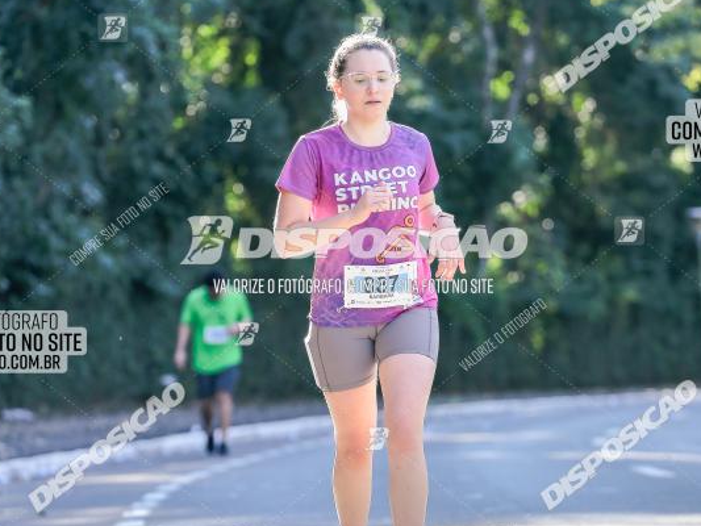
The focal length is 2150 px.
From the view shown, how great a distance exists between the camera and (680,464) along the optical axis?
17.8 m

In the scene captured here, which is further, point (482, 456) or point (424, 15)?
point (424, 15)

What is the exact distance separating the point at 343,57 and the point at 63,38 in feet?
61.9

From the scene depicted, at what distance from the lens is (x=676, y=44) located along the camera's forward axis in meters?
29.7

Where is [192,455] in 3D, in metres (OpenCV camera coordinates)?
(-1.68, 2.05, 22.81)

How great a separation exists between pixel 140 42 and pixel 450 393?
16.8 metres

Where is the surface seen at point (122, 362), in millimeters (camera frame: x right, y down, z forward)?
(-3570, 1558, 33718)

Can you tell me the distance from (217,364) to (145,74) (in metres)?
9.66

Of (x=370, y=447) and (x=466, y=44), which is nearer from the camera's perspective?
(x=370, y=447)

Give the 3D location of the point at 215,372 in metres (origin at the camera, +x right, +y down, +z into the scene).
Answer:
(-1.30, 1.05, 20.60)

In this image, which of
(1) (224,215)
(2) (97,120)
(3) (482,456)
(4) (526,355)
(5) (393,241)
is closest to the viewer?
(5) (393,241)

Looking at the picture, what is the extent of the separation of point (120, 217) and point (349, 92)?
26.0 m

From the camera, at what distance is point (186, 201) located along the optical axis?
1380 inches

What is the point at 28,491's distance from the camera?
17584 mm

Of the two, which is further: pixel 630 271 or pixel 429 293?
pixel 630 271

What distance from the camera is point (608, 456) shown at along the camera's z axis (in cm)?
1929

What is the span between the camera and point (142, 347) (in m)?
34.3

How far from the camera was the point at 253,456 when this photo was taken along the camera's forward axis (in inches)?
865

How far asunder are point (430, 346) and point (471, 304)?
110 ft

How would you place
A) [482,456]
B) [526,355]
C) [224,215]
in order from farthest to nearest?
[526,355] > [224,215] > [482,456]

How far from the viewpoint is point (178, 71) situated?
30449mm

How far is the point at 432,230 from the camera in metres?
7.81

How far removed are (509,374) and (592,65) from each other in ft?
21.4
